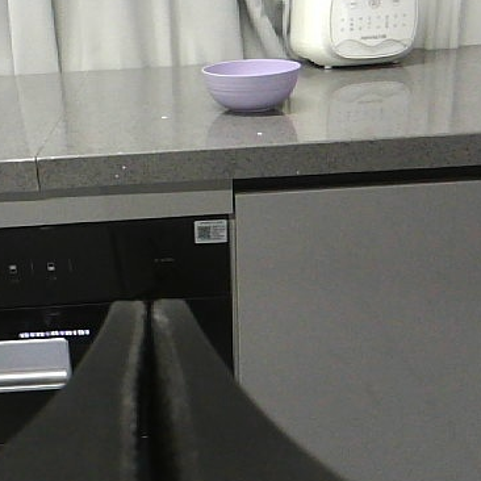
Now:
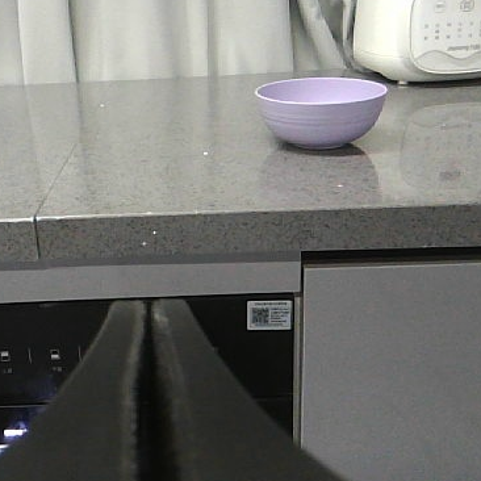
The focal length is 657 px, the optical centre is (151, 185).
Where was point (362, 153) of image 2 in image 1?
[282, 114]
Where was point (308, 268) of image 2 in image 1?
[238, 195]
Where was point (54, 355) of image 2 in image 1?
[50, 267]
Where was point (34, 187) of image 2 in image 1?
[33, 141]
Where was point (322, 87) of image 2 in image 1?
[254, 65]
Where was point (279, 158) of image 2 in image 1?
[219, 119]
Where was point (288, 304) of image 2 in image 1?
[225, 222]
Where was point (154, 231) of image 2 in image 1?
[124, 167]
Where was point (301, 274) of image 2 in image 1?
[233, 199]
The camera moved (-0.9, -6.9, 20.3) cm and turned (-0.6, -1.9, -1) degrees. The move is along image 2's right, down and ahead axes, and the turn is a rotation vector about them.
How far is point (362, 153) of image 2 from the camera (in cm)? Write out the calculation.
Same point in image 1: (282, 114)
Lens distortion: small
With the camera's turn undone = (282, 114) rotated by (0.6, 1.9, 1) degrees = (306, 109)
Shift in x = 306 - 362 = -56 px
Pixels from centre = 306 - 151 = 155 px
Depth = (focal length × move right - pixels from centre × move ahead) / shift = (657 × (-0.9) - 155 × 20.3) / (-56) = (-591.3 - 3146.5) / (-56) = -3737.8 / (-56) = 66.7 cm
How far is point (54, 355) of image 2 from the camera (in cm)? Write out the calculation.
Same point in image 1: (50, 267)
Lens distortion: small
With the camera's turn undone = (50, 267) rotated by (0.6, 1.9, 1) degrees = (71, 258)
Shift in y = 258 - 355 = -97 px
Pixels from centre = 258 - 185 = 73 px
Depth = (focal length × move down - pixels from centre × move ahead) / shift = (657 × (-6.9) - 73 × 20.3) / (-97) = (-4533.3 - 1481.9) / (-97) = -6015.2 / (-97) = 62.0 cm
